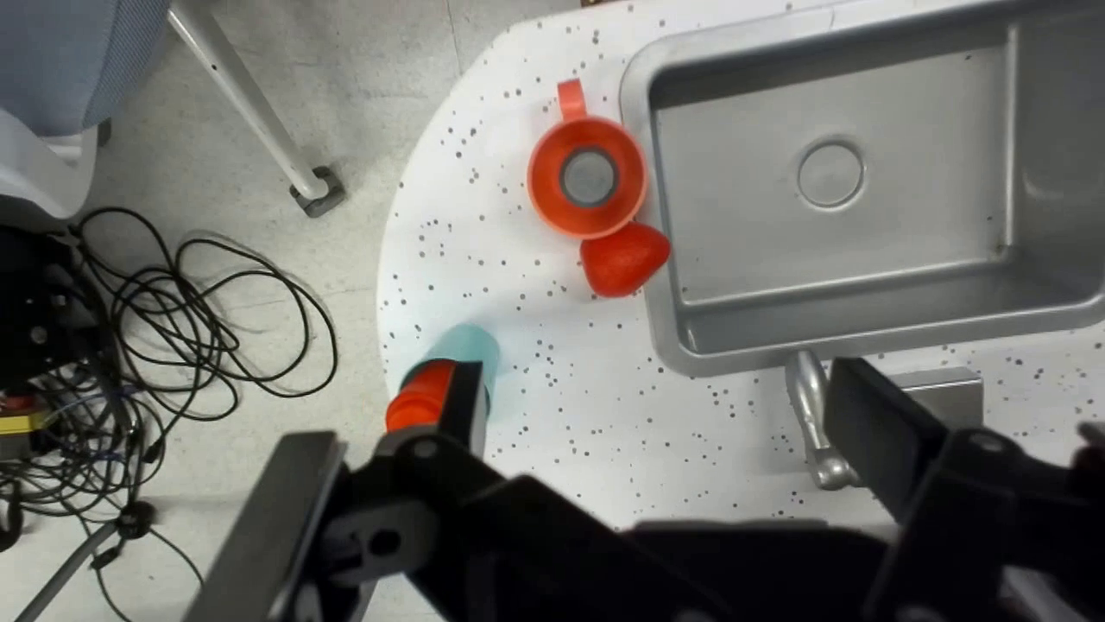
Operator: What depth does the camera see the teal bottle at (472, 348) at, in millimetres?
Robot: The depth is 364 millimetres.
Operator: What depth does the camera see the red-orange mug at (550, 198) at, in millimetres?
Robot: The depth is 312 millimetres.
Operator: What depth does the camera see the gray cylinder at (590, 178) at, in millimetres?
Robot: The depth is 291 millimetres.
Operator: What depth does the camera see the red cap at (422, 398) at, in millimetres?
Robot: The depth is 299 millimetres.
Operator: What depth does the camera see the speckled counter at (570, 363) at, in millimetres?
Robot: The depth is 382 millimetres.
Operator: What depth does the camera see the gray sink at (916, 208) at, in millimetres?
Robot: The depth is 395 millimetres.
